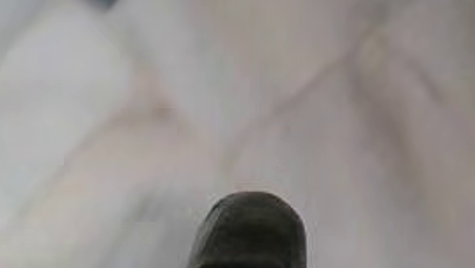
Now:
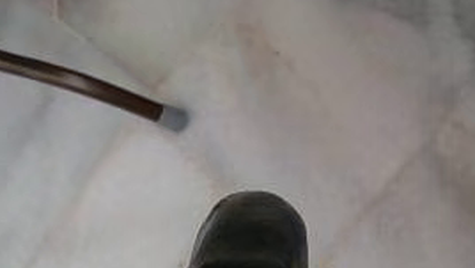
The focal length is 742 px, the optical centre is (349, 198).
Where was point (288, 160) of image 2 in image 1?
[208, 52]
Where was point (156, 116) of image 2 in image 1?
out of view
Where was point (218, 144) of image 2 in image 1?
[143, 27]
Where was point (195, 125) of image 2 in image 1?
[123, 5]
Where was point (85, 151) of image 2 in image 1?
[10, 16]
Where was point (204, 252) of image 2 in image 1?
on the gripper
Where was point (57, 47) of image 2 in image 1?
out of view
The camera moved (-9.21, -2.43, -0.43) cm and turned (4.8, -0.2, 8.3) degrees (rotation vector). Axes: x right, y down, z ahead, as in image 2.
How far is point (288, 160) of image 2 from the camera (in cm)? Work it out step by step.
Match in image 1: (208, 52)
Lens distortion: small
With the camera's turn undone = (208, 52) rotated by (-4.8, 0.2, -8.3) degrees = (197, 137)
Parallax in x = 197 - 288 = -91 px
Pixels from centre = 197 - 349 = -152 px
Depth = (focal length * move right - pixels from centre * move ahead) / parallax = (742 * (-9.21) - (-152) * (-0.43)) / (-91) = (-6833.82 - 65.36) / (-91) = -6899.18 / (-91) = 75.8 cm
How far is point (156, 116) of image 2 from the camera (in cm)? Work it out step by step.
Match in image 1: out of view, so can't triangulate
Estimated depth ≈ 77.8 cm
